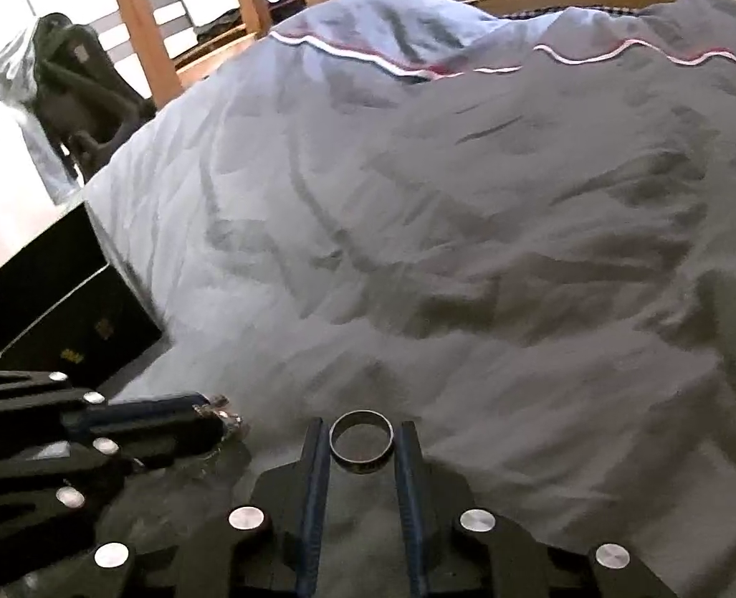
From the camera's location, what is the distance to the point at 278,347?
19.8cm

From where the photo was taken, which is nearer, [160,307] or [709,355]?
[709,355]

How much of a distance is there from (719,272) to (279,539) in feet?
0.522

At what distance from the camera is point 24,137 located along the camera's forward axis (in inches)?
40.42

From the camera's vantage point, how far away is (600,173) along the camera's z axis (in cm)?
18.2

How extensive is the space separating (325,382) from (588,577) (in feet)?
0.410

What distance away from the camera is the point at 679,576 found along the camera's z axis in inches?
2.90

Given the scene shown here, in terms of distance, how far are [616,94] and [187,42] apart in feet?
8.913

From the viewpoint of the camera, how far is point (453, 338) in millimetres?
165

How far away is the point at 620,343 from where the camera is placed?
0.423 feet

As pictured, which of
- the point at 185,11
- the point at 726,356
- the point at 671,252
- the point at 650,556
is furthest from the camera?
the point at 185,11

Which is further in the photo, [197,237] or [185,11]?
[185,11]

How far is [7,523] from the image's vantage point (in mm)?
75

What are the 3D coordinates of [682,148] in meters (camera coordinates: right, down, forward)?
(0.148, -0.074, 0.162)

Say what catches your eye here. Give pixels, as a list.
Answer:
- silver ring [362,442]

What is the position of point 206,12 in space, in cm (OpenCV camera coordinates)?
(-93.7, -171.0, 209.7)

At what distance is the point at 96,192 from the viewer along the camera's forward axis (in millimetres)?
369

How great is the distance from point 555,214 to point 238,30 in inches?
69.99
